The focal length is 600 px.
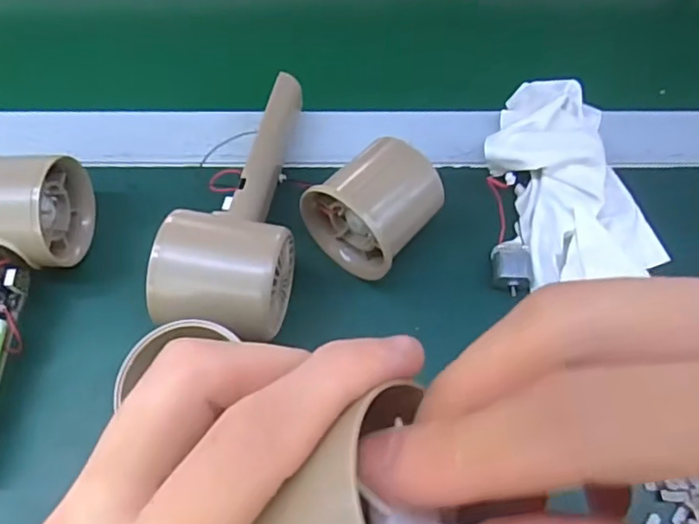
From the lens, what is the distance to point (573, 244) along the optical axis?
1.009 ft

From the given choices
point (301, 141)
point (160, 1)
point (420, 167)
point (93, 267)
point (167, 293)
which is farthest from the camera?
point (160, 1)

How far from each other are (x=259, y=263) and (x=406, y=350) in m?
0.15

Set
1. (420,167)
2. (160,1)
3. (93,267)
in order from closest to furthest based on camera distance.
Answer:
(420,167), (93,267), (160,1)

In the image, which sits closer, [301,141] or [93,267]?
[93,267]

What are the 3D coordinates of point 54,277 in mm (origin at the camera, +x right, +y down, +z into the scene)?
(-157, 8, 320)

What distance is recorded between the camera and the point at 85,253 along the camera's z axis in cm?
33.1

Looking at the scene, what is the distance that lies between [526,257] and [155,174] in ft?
0.71

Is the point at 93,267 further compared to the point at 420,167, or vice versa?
the point at 93,267

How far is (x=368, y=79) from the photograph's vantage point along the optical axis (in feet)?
3.10

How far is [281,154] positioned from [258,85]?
68.8 centimetres

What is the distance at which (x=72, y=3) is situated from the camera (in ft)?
4.40

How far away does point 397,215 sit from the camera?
28.9 cm

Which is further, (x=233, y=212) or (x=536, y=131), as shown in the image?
(x=536, y=131)

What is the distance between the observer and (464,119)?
0.37 metres

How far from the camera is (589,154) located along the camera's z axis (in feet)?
1.07

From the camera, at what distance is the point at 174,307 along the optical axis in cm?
27.1

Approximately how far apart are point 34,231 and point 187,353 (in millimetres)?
192

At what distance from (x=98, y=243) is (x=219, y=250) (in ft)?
0.35

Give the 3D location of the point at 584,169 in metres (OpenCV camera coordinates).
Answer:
(0.127, -0.050, 0.323)

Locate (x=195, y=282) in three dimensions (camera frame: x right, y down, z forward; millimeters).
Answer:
(-69, 9, 269)

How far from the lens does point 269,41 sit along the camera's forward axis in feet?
3.07
